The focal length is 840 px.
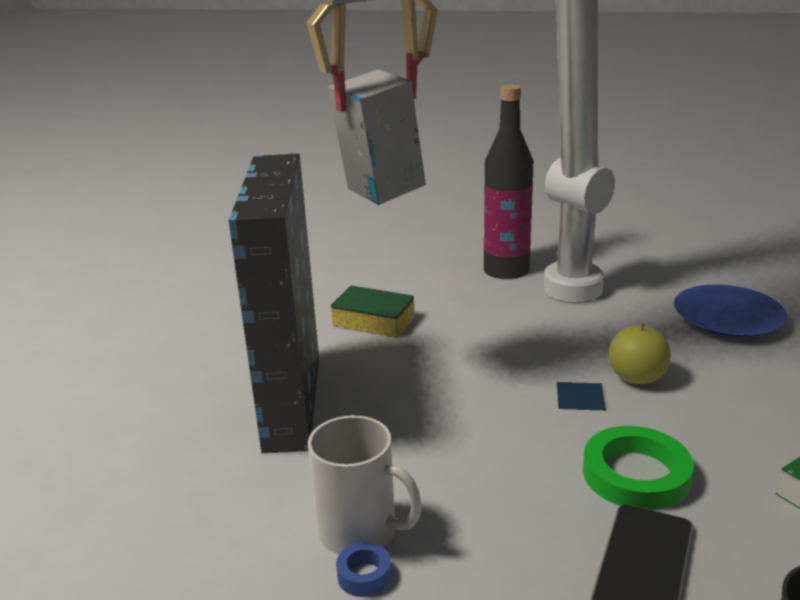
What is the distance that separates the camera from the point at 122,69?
2913 millimetres

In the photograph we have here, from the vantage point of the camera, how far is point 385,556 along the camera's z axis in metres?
0.805

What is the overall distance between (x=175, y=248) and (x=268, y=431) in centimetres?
65.8

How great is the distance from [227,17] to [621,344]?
3.256 meters

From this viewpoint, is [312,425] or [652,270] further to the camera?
[652,270]

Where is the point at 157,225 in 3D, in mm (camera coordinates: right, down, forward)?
(-467, -143, 1625)

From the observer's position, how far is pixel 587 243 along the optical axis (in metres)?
1.254

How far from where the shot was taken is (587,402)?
104.5cm

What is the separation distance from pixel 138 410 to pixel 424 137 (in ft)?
3.944

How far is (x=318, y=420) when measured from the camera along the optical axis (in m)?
1.037

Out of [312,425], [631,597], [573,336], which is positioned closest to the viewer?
[631,597]

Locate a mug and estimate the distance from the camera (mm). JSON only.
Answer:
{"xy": [356, 487], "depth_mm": 793}

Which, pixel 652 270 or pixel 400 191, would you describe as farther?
pixel 652 270

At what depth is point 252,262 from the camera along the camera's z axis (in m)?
0.869

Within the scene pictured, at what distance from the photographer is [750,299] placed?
1245 millimetres

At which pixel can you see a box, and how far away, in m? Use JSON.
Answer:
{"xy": [277, 300], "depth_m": 0.891}

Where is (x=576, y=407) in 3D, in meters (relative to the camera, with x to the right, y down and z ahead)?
(0.217, 0.132, 1.037)

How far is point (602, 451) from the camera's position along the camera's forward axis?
0.927 metres

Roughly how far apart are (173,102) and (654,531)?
2045 mm
